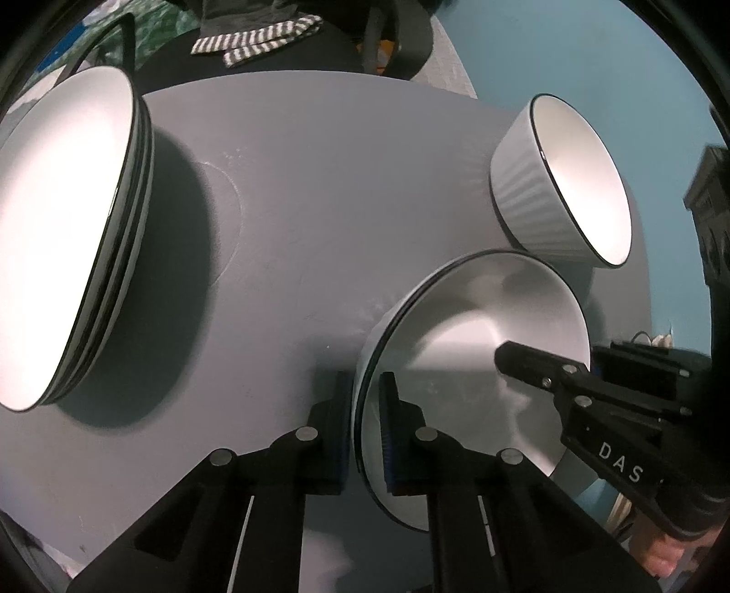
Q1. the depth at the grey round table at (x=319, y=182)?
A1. About 5 inches

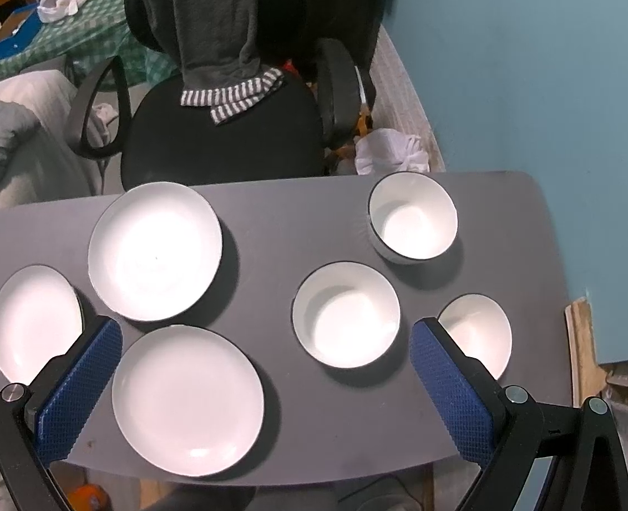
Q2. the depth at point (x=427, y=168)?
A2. About 32 inches

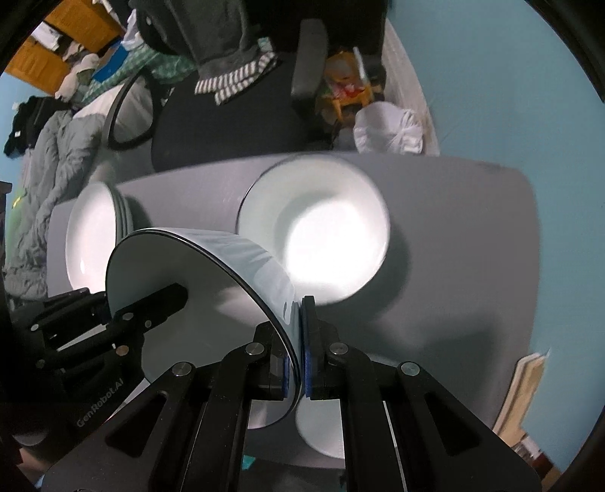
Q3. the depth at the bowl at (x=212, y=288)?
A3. About 6 inches

